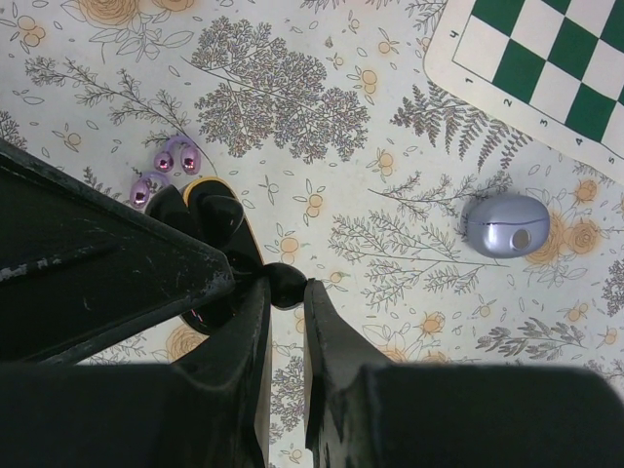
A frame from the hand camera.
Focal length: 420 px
Between the spot at (87, 190) and the spot at (539, 184), the object deeper in the scene is the spot at (539, 184).
Along the camera's viewing axis, the spot at (380, 38) is 0.304 meters out.
Of the spot at (259, 230) and the spot at (490, 309), the one in front from the camera's view is the spot at (259, 230).
Relative to the camera, the spot at (355, 314) sits at a depth of 0.320 meters.
